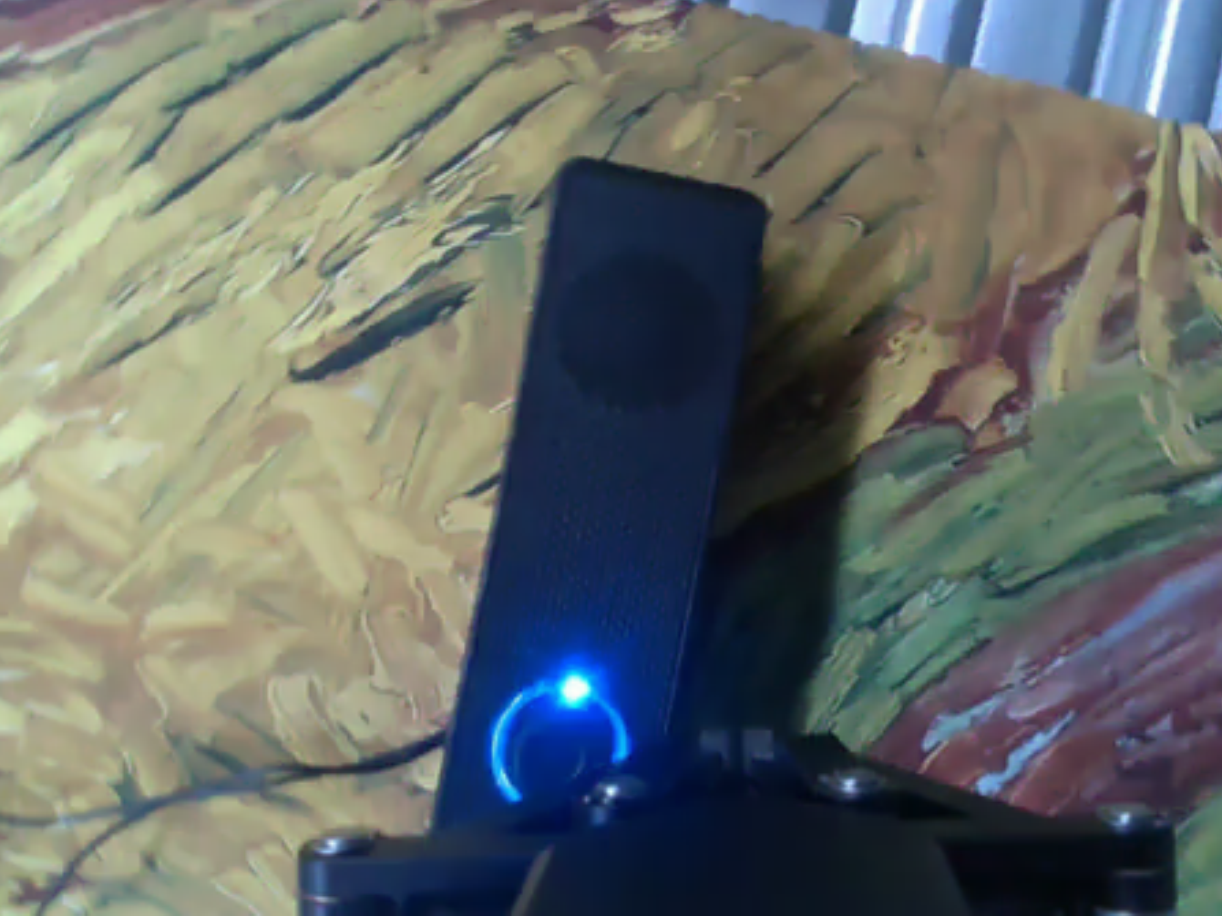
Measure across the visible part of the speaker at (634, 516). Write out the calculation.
True size ≈ 5.4 cm
Edges: (501, 491), (708, 531)
Apparent size = sqrt((708 - 501)^2 + (531 - 491)^2) = 211 px
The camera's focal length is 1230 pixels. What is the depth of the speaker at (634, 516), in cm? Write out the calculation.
Distance from the camera = focal length * true size / apparent size = 1230 * 5.4 / 211 = 31.5 cm
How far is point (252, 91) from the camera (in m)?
0.380
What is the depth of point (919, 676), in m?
0.378
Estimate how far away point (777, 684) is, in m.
0.378
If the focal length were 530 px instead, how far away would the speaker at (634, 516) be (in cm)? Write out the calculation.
Distance from the camera = focal length * true size / apparent size = 530 * 5.4 / 211 = 13.6 cm
